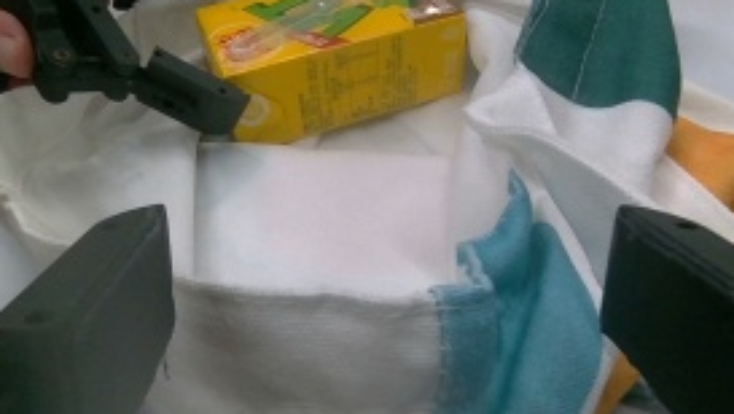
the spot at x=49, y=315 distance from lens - 0.065 meters
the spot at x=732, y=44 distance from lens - 0.308 meters
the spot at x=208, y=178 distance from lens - 0.228 meters
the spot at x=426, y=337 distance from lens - 0.105 meters
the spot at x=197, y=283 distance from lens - 0.091 meters
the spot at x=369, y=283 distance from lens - 0.188 meters
